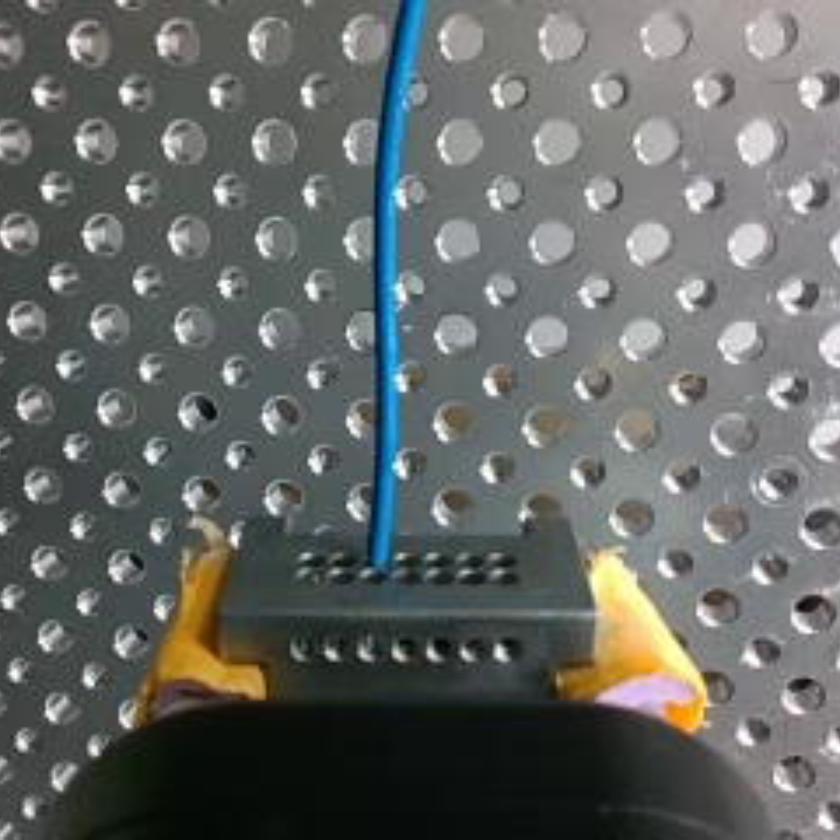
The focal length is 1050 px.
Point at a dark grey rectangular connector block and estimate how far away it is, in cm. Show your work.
Position in the image: (460, 624)
Opposite edges: (222, 609), (593, 609)
Span in the image = 593 - 222 = 371 px
True span ~ 4.0 cm
Depth = focal length * true span / span in the image = 1050 * 4.0 / 371 = 11.3 cm
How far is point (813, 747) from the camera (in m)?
0.244
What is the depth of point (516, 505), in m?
0.240
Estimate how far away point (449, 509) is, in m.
0.244
